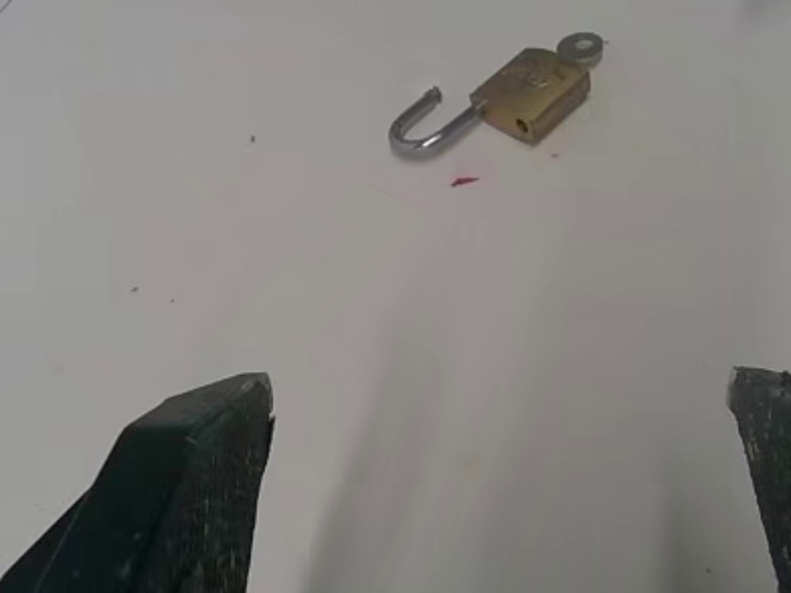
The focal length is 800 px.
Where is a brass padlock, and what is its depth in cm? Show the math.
Location: (541, 88)
Opposite edges: (396, 151), (587, 72)
Span in the image = sqrt((587 - 396)**2 + (151 - 72)**2) = 207 px
Actual span ~ 5.4 cm
Depth = focal length * actual span / span in the image = 800 * 5.4 / 207 = 20.9 cm
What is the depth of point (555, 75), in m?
0.210
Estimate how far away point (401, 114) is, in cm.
22.3
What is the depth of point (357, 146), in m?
0.223
